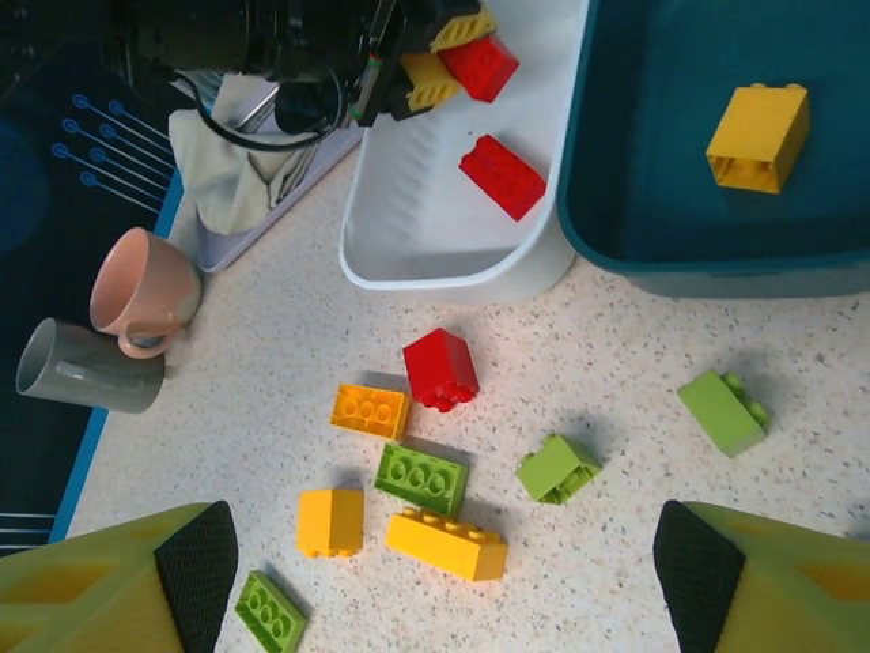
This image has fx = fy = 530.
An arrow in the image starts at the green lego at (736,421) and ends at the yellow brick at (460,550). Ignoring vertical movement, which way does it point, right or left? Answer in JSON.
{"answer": "left"}

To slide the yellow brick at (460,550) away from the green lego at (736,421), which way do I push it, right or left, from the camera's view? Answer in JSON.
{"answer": "left"}

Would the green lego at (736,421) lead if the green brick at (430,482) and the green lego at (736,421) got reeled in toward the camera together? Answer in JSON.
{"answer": "yes"}

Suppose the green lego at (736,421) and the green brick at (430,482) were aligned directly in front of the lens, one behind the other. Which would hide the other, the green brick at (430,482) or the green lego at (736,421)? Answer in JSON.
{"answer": "the green lego"}

